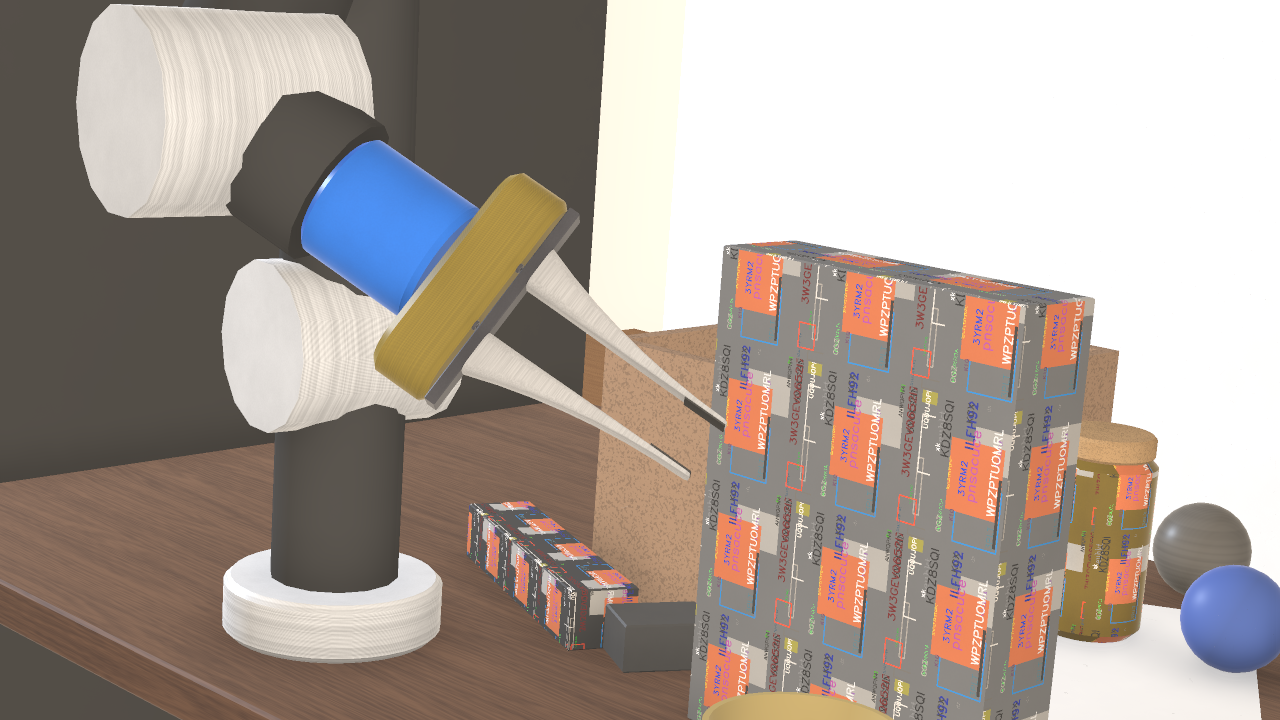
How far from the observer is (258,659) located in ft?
3.87

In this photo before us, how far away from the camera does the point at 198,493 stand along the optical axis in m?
1.52

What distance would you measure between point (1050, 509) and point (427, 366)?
1.018 feet

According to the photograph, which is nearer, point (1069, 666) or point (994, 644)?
point (994, 644)

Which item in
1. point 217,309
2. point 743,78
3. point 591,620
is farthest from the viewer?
point 743,78

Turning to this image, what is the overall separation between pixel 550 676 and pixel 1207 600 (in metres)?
0.41

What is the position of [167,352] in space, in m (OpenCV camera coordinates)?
(-0.369, -0.006, 1.593)

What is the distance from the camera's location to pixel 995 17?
1.73 metres

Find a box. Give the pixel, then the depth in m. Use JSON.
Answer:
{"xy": [887, 484], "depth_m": 1.015}

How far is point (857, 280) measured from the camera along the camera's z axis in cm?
101.8

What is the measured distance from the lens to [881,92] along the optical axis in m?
1.82

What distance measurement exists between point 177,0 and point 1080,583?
2.595 ft

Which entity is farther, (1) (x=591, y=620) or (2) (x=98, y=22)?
(1) (x=591, y=620)

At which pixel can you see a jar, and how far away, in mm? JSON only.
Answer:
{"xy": [1109, 533], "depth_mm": 1294}

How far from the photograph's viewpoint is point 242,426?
5.441 feet

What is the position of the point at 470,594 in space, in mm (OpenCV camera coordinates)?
(-110, 152, 1325)

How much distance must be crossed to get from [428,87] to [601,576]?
0.62 meters

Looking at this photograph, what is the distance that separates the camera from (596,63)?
187.2 cm

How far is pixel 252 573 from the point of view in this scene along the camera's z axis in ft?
4.01
